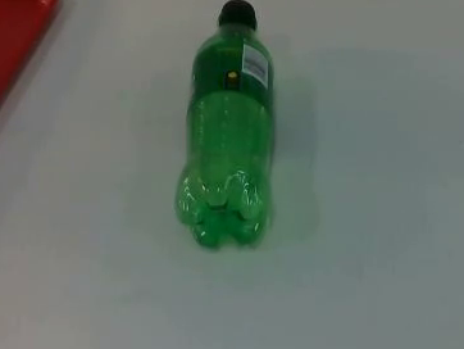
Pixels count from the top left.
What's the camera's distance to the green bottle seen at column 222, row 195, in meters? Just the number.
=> 0.489
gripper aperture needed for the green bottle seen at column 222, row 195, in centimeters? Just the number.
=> 5.9
